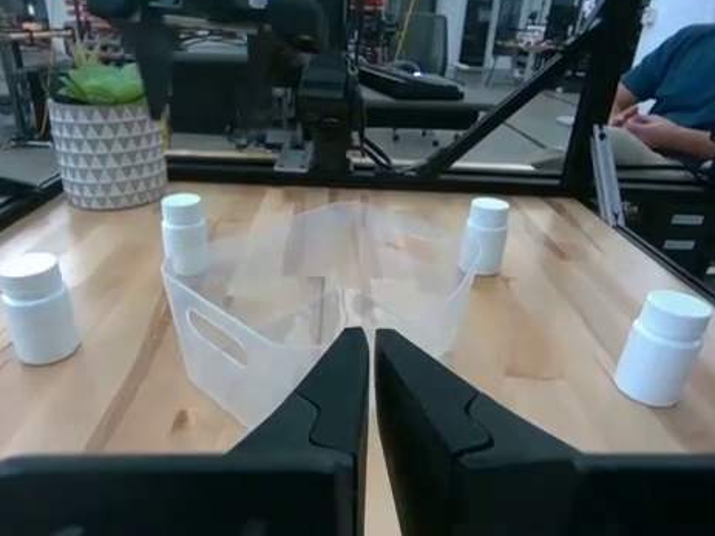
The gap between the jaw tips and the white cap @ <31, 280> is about 30.1 cm.
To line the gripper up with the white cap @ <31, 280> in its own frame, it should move 20.6 cm left and 6.7 cm down.
